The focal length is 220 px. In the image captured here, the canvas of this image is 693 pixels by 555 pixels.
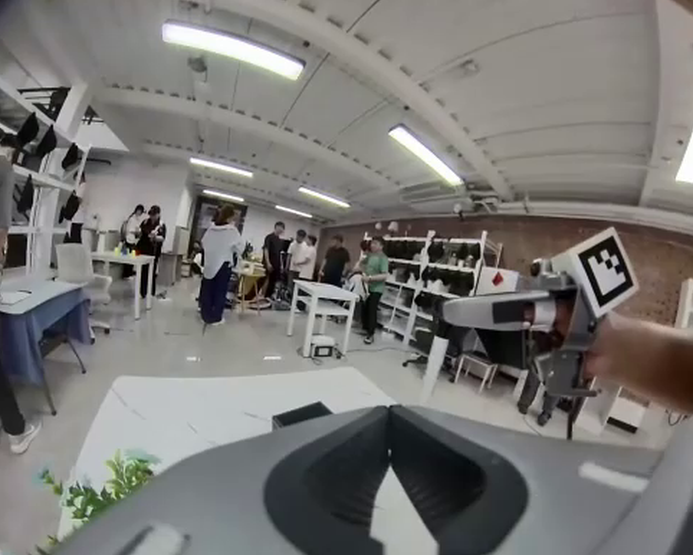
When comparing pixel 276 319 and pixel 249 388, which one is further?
pixel 276 319

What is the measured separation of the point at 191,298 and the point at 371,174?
3994 mm

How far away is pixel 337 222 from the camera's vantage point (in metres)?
5.811

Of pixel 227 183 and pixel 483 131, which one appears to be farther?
pixel 227 183

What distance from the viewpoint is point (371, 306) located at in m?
3.434

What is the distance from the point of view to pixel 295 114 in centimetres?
255.7

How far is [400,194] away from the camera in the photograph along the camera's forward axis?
13.398 feet

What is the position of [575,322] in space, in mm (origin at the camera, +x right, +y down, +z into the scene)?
(187, 33, 118)

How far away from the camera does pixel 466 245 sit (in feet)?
9.189

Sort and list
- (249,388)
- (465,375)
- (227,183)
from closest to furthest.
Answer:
(249,388)
(465,375)
(227,183)

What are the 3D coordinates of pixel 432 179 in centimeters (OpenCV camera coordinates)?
(141.1, -172.5, 341.3)

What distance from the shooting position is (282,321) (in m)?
3.556

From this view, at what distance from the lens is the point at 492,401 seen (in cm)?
181.4

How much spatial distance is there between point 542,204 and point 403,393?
2994mm

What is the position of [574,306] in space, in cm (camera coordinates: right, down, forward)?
(18.9, 2.0, 12.2)

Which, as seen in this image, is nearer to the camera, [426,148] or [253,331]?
[426,148]

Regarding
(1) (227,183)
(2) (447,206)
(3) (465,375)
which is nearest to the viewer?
(3) (465,375)

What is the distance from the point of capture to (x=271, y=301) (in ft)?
13.967

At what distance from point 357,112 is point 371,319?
290.0cm

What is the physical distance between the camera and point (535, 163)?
1.933 meters

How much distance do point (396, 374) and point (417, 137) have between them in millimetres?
2589

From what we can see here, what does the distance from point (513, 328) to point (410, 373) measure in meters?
2.539

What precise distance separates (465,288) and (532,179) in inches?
73.35
